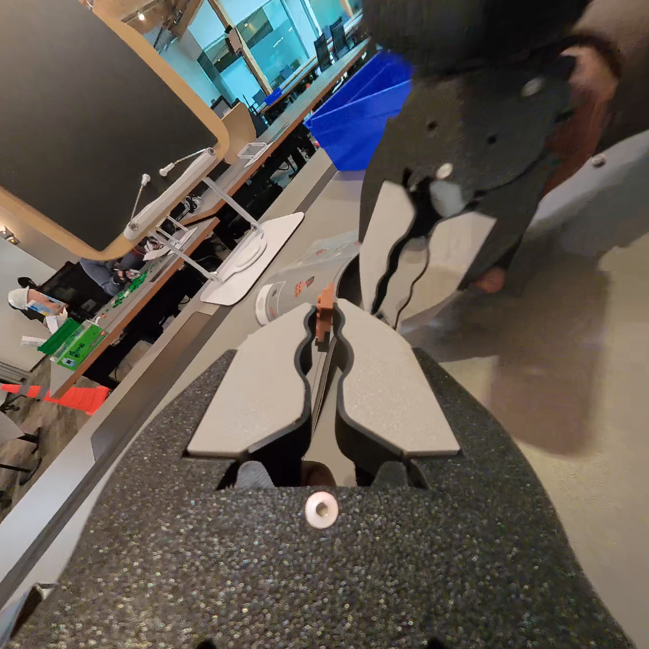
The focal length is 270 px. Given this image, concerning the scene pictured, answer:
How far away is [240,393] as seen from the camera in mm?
78

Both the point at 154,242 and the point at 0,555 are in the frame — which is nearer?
the point at 0,555

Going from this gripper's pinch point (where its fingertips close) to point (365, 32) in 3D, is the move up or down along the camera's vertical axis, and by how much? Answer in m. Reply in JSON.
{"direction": "up", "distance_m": 0.074}

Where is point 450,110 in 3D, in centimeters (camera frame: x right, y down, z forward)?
(6.2, -10.6, 13.4)

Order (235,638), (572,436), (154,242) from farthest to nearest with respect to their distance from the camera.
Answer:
(154,242) > (572,436) > (235,638)

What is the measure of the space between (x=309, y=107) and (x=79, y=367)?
2.213m

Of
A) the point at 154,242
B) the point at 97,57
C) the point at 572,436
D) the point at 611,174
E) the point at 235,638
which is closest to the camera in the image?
the point at 235,638

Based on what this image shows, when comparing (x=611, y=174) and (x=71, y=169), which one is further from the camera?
(x=71, y=169)

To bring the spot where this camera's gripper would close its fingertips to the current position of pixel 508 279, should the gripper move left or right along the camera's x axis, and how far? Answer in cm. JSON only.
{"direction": "right", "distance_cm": 13.9}

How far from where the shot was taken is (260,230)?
1.831 feet

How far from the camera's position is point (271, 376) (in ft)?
0.277

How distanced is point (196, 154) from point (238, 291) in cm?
25.7

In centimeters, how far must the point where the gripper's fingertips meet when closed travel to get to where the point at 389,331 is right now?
4.8

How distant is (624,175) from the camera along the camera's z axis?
205 millimetres

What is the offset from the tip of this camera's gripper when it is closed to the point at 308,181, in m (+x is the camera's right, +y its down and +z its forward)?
(-0.037, -0.322, 0.487)

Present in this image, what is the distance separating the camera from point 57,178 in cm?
38.1

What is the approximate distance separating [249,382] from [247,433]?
18mm

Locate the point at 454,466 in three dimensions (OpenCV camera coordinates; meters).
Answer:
(0.029, 0.032, 0.061)

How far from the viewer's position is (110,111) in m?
0.416

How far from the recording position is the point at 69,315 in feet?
10.264

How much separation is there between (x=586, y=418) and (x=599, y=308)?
2.76 inches

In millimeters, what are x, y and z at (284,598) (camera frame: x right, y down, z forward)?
(-6, 40, 40)

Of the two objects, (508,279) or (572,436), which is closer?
(572,436)

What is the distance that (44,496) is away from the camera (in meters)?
0.401

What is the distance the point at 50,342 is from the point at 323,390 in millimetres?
1965

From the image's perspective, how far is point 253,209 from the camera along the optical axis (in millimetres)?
2229

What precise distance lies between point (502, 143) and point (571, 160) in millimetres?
56
